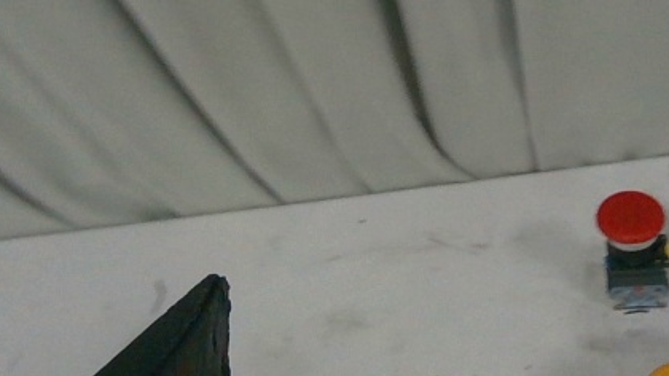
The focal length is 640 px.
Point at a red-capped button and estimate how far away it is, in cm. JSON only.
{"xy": [631, 215], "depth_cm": 35.8}
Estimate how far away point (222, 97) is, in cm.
45.2
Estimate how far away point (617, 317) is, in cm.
39.6
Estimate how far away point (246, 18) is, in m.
0.408
